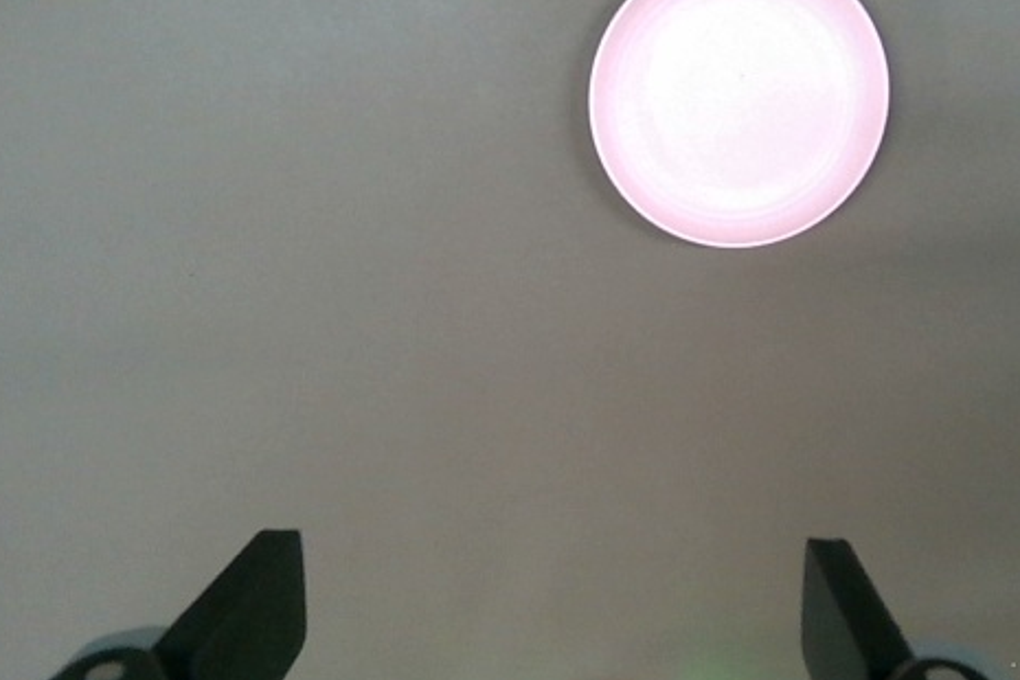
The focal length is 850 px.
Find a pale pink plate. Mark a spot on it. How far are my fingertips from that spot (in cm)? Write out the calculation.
Where the fingertips would meet: pixel (554, 587), depth ~ 16.4 cm
Pale pink plate: pixel (740, 71), depth ~ 57.3 cm
Forward = object depth - fingertip depth = 57.3 - 16.4 = 40.9 cm
Right of the fingertips ~ 10.0 cm
Down from the fingertips ~ -19.4 cm
Distance = sqrt(forward**2 + right**2 + down**2) = sqrt(40.9**2 + 10.0**2 + (-19.4)**2) = 46.4 cm
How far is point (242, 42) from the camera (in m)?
0.596
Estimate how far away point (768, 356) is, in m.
0.637
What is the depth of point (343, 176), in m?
0.618
